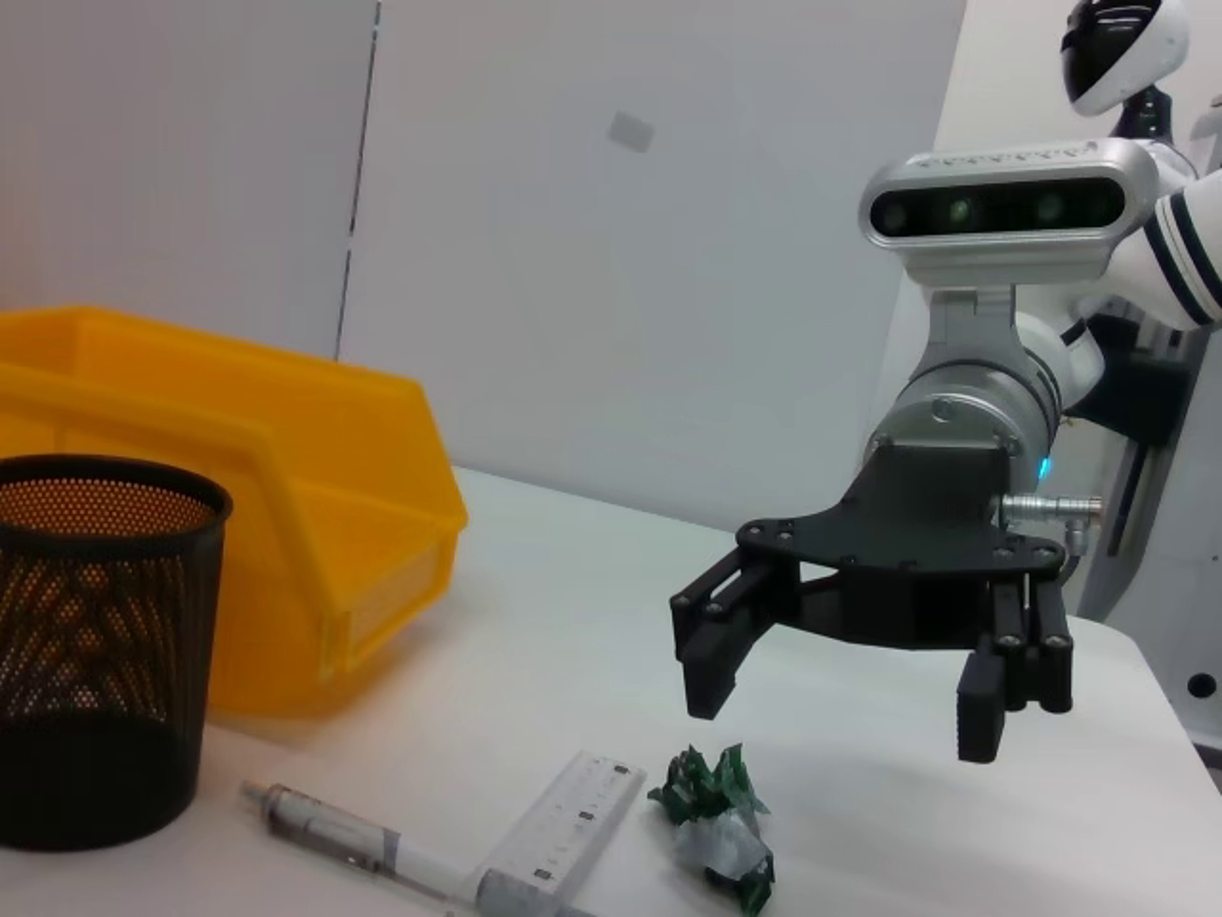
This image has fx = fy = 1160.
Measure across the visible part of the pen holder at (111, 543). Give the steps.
True size ≈ 12.8 cm
Opposite edges: (115, 459), (115, 843)
Apparent size = 843 - 459 = 384 px
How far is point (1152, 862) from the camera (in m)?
0.473
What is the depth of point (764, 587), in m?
0.380
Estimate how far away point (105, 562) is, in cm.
33.8
